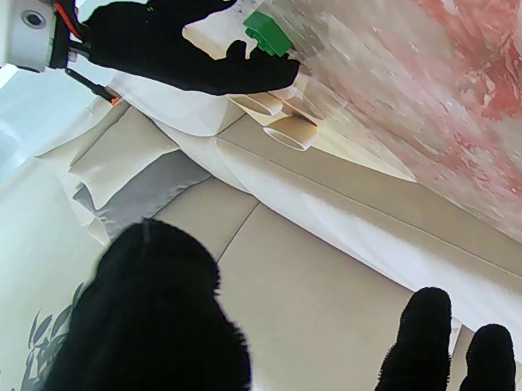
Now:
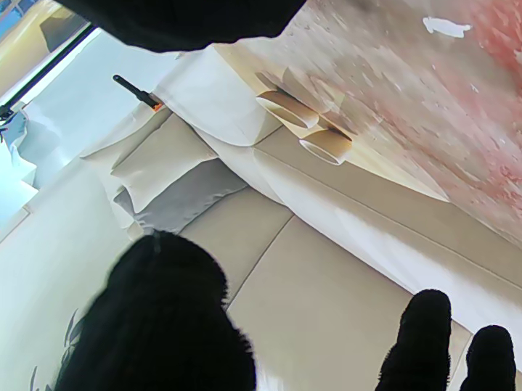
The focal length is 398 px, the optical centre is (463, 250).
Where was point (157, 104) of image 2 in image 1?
[114, 97]
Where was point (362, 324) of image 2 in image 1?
[333, 308]
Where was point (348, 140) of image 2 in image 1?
[313, 125]
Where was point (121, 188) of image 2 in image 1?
[80, 185]
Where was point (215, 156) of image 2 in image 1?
[177, 147]
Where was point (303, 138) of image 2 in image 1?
[266, 126]
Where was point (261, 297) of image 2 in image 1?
[230, 287]
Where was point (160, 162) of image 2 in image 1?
[120, 157]
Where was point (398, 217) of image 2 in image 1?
[365, 200]
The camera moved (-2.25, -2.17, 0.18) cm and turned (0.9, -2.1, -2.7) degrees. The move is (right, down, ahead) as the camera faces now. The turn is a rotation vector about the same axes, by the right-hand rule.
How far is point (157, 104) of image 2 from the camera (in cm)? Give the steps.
Match in image 1: (114, 97)
Lens distortion: too large to triangulate
Estimated depth ≈ 87.6 cm
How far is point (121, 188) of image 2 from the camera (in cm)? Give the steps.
Match in image 1: (80, 185)
Lens distortion: too large to triangulate
Estimated depth ≈ 77.2 cm
